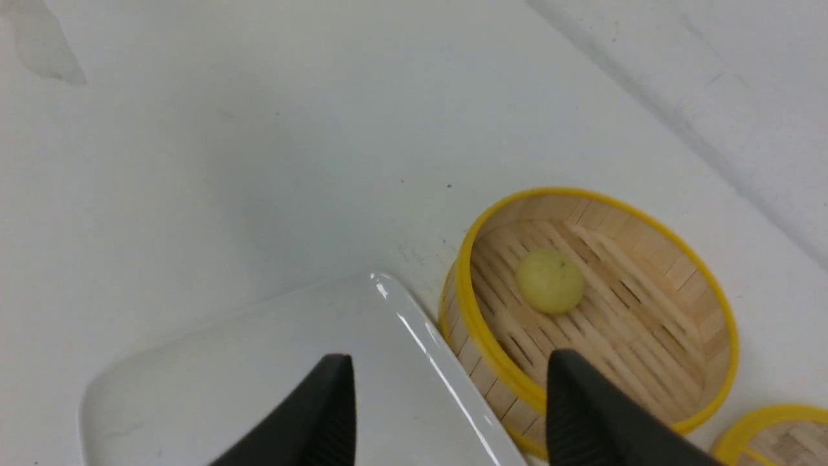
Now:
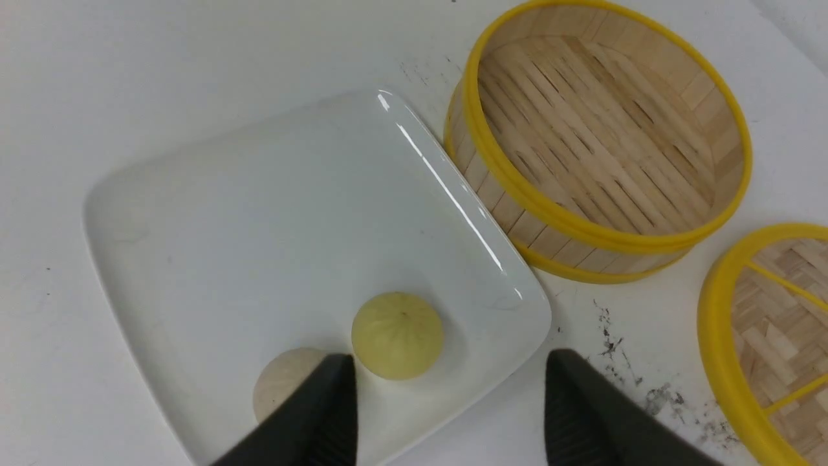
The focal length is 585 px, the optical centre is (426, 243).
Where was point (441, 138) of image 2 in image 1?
[436, 318]
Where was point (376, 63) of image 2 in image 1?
[374, 245]
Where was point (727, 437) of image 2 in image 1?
out of view
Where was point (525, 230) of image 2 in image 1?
[519, 418]
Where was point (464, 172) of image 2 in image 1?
[458, 354]
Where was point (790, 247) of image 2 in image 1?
[787, 431]
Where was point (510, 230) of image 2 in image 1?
[503, 417]
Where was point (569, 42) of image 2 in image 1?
[556, 225]
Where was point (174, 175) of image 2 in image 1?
[173, 361]
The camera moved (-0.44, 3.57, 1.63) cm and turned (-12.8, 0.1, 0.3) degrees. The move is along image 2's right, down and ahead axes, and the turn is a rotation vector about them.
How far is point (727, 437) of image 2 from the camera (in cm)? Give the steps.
In image 1: out of view, so can't triangulate
Depth by eye ≈ 39.8 cm
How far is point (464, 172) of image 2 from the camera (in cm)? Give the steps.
In image 1: (458, 354)
Lens distortion: small
With the camera's turn undone = (458, 354) rotated by (12.8, -0.1, -0.3) degrees = (457, 222)
Disparity in y = 222 - 172 = 50 px
Pixels from centre = 222 - 243 = -21 px
Depth = (focal length · move down - pixels from centre · move ahead) / disparity = (585 · 3.57 - (-21) · 1.63) / 50 = (2088.45 - (-34.23)) / 50 = 2122.68 / 50 = 42.5 cm
